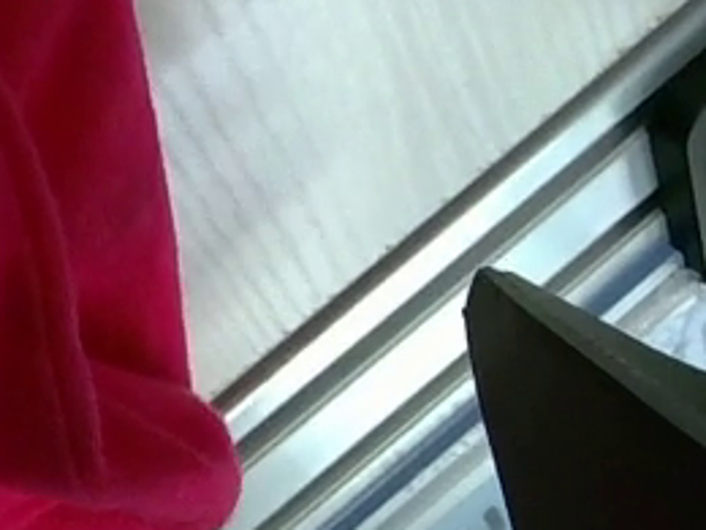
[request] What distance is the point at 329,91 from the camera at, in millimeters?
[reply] roughly 180 millimeters
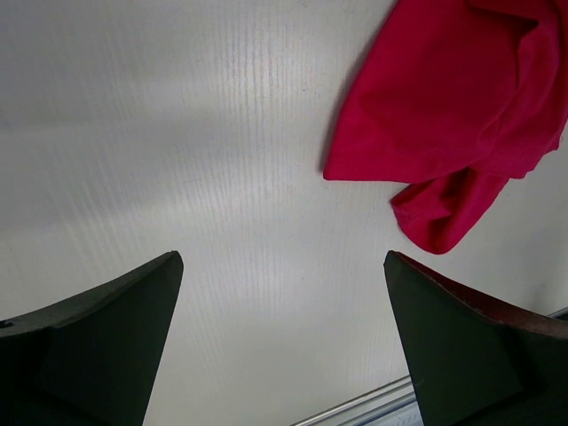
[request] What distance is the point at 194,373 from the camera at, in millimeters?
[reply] roughly 316 millimeters
